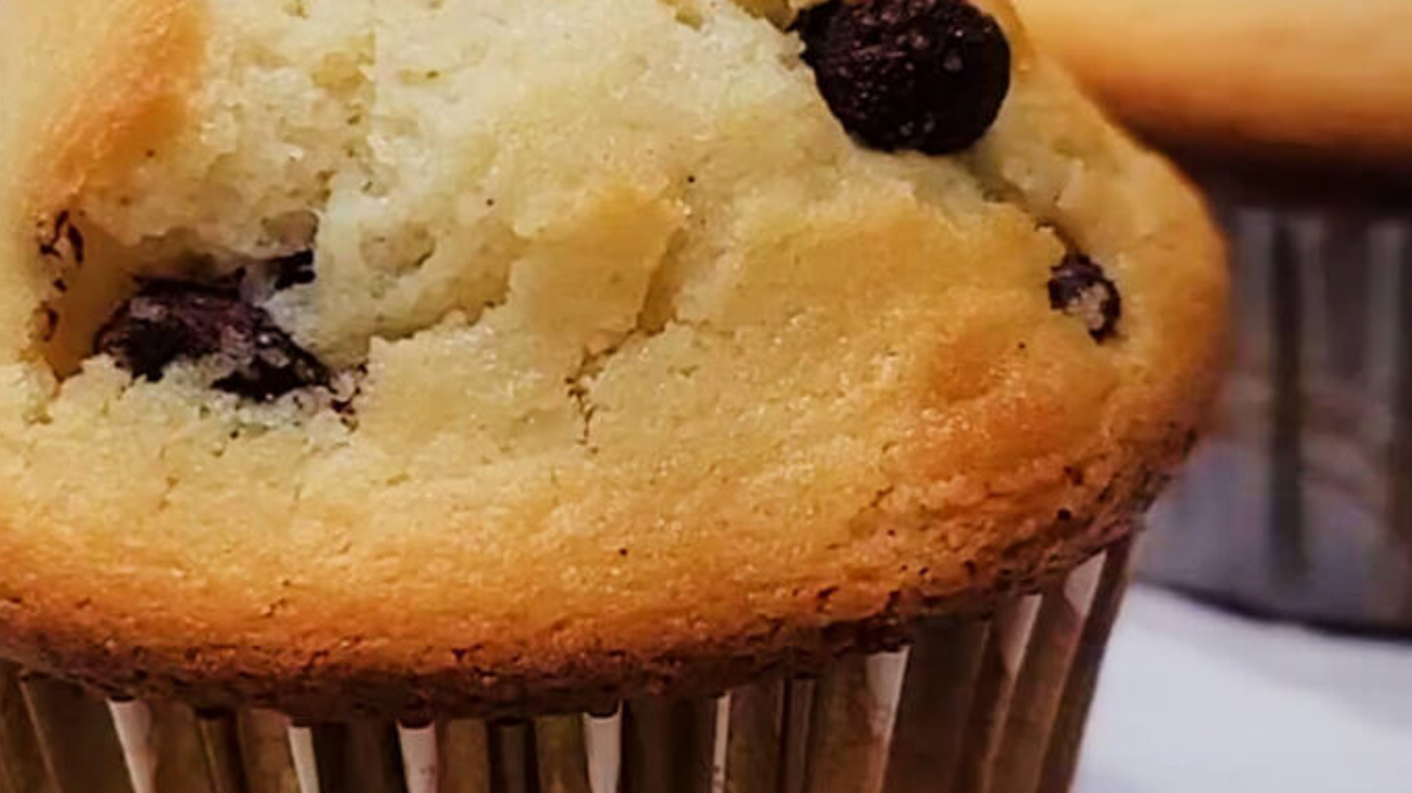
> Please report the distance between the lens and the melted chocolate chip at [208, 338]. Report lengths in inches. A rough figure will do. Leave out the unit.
8
